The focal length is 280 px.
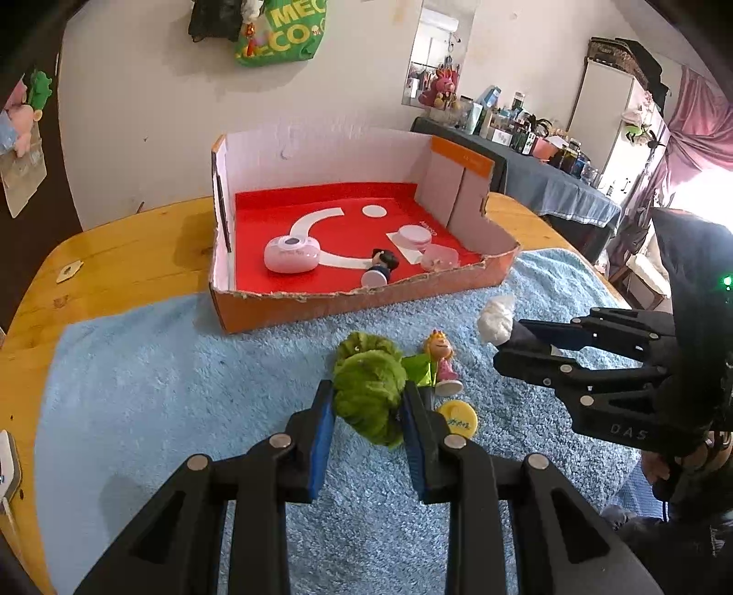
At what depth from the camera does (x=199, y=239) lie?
0.946 ft

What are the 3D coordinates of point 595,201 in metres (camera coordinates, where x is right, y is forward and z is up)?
(1.178, 0.999, 0.594)

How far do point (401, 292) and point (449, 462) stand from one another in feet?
0.547

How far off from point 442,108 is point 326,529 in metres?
1.556

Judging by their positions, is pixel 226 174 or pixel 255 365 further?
pixel 226 174

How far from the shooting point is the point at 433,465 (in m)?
0.072

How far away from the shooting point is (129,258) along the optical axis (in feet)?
0.824

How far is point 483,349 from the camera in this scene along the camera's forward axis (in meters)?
0.222

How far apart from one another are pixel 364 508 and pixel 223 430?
0.321ft

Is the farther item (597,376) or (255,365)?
(255,365)

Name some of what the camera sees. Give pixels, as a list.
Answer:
- green bag (281, 32)

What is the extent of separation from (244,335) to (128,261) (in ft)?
0.726

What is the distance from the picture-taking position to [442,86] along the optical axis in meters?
1.006

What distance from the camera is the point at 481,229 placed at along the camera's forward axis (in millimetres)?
300

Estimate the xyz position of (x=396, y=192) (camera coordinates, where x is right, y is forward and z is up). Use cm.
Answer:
(4.3, 38.6, 18.3)

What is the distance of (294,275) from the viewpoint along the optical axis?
24.8 cm

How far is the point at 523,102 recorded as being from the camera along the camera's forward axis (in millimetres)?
1147

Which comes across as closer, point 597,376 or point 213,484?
point 213,484
